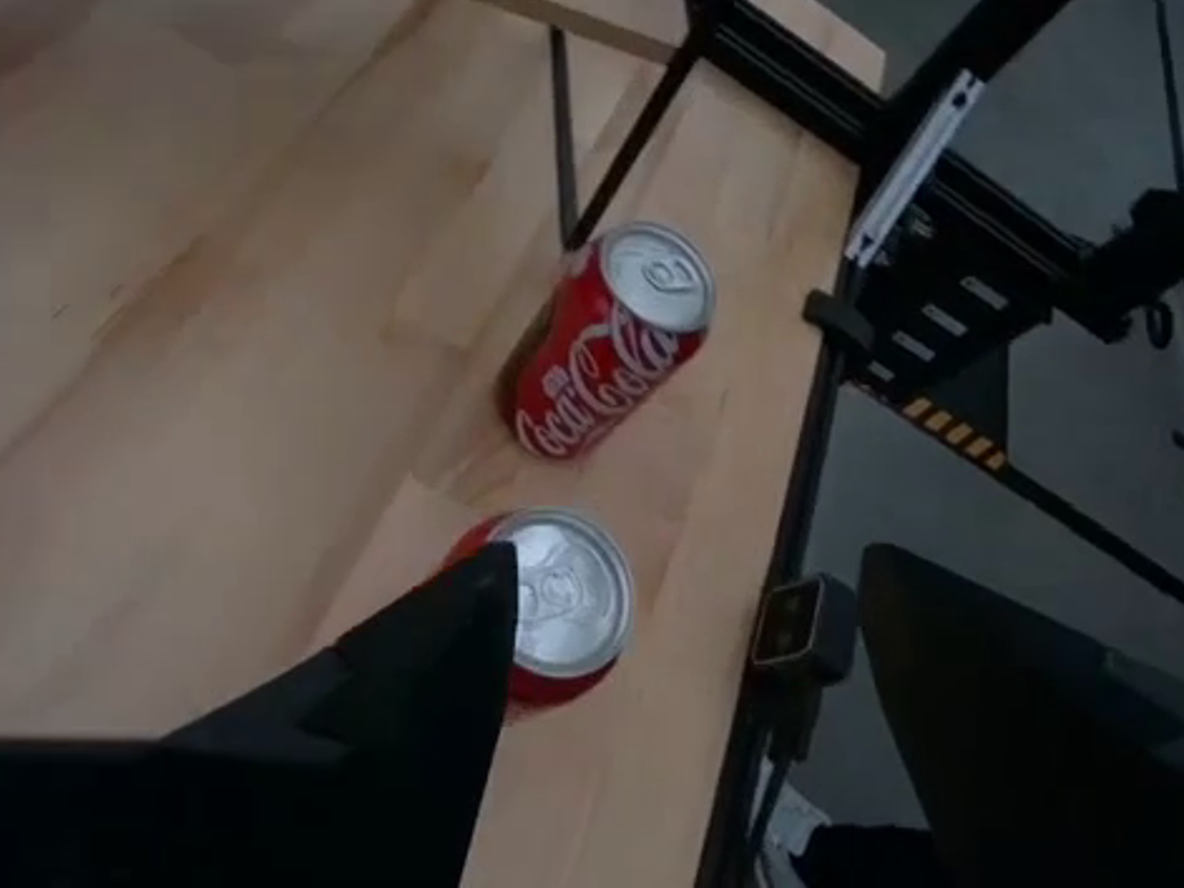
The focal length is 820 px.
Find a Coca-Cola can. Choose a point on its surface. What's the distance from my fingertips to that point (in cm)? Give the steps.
Where the fingertips would meet: at (694, 585), depth ≈ 11.0 cm
Coca-Cola can: at (617, 333), depth ≈ 32.4 cm
Ahead = object depth - fingertip depth = 32.4 - 11.0 = 21.4 cm
Right of the fingertips ≈ -1.1 cm
Down from the fingertips ≈ -6.2 cm
Straight-line distance = √(ahead² + right² + down²) = √(21.4² + (-1.1)² + (-6.2)²) = 22.3 cm
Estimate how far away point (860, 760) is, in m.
1.408
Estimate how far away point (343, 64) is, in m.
0.471
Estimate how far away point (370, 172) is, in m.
0.445
